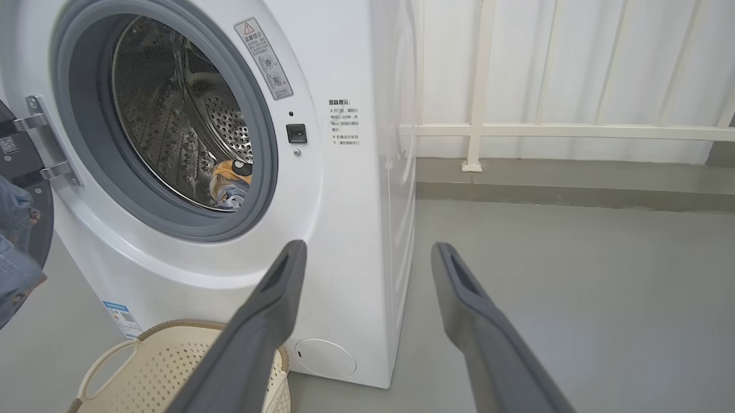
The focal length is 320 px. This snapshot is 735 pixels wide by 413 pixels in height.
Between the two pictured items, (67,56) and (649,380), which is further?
(649,380)

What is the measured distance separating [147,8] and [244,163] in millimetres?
279

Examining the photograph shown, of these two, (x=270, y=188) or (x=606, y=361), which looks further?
(x=606, y=361)

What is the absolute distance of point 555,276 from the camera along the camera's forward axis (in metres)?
0.747

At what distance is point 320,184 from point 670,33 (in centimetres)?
108.6

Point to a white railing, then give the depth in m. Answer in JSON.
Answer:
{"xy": [481, 128], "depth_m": 1.033}

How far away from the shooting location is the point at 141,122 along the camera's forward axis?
1.723ft

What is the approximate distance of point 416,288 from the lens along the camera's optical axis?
2.466ft

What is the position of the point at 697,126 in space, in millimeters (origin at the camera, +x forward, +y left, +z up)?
(919, -1002, 242)

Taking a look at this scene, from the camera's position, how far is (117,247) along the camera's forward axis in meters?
0.503

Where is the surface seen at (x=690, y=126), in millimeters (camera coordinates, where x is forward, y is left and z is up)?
(923, -980, 242)

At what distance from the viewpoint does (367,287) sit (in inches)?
16.64

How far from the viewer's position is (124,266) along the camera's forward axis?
519mm

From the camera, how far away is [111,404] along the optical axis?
1.510ft

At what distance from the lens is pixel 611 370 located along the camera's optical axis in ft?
1.801

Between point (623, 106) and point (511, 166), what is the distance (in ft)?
1.187

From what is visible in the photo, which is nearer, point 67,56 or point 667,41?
point 67,56

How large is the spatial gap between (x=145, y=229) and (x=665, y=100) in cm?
134.8
